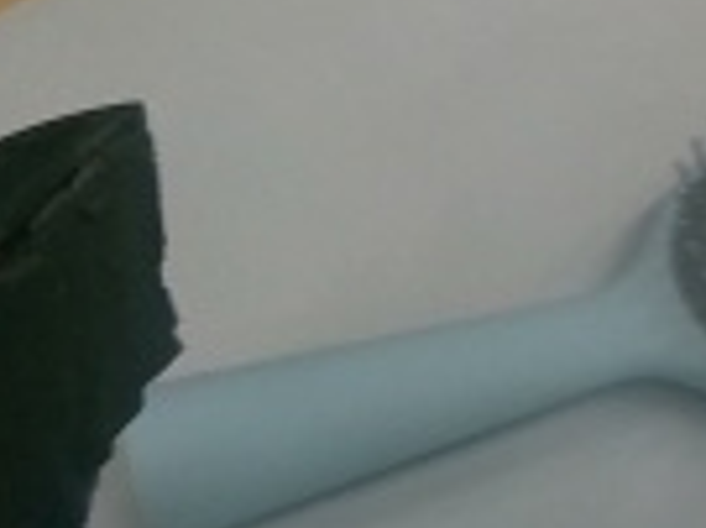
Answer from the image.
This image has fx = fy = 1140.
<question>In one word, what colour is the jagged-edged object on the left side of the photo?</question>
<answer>Black</answer>
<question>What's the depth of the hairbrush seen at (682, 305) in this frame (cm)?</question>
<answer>22.1</answer>
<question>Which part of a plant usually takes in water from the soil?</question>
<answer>The roots</answer>
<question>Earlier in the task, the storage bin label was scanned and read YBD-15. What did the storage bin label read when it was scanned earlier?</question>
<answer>The storage bin label read YBD-15.</answer>
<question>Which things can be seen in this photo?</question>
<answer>A light blue brush and a dark, jagged-edged object are in view on a pale surface.</answer>
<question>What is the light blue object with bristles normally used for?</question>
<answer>Brushing or scrubbing</answer>
